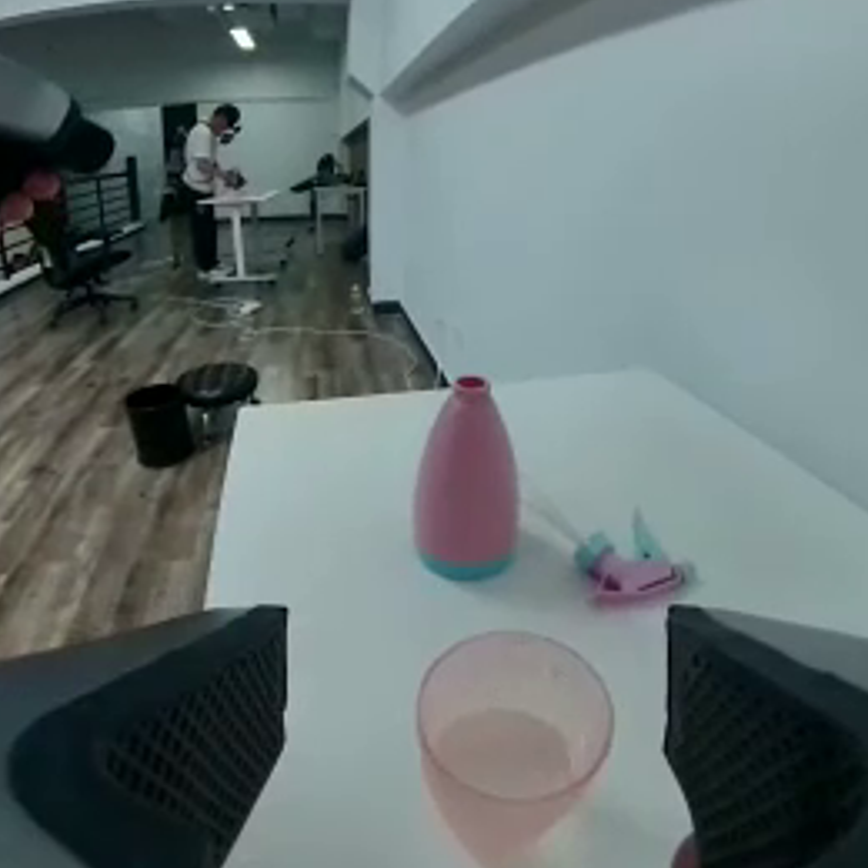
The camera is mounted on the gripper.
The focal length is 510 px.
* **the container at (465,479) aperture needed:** 6.9 centimeters
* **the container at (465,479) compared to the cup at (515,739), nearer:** the cup
